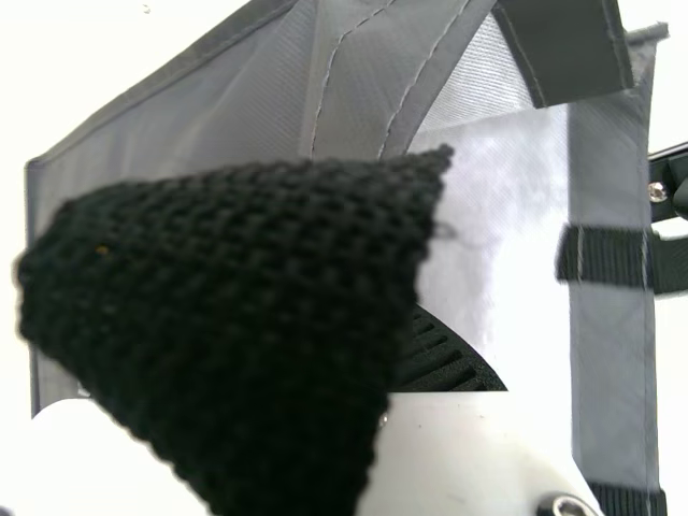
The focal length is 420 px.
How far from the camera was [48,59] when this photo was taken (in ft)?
1.495

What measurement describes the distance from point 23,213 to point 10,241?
0.099 feet

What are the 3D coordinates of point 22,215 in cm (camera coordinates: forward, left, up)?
(40.9, 31.6, 4.1)

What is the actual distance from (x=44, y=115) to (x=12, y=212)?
0.113 metres

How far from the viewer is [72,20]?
47.9cm

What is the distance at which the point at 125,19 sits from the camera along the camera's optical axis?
51.9cm

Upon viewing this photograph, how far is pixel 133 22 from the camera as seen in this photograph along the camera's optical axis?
52.5cm

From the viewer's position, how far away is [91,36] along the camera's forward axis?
489mm

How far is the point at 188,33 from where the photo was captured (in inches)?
20.28

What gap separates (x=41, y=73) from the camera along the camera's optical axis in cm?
44.8

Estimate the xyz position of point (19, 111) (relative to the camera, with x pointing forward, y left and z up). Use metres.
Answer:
(0.429, 0.333, 0.150)

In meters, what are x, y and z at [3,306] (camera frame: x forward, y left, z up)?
(0.388, 0.316, -0.046)

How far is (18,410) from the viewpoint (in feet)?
1.248

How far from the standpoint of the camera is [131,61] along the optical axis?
51.3cm
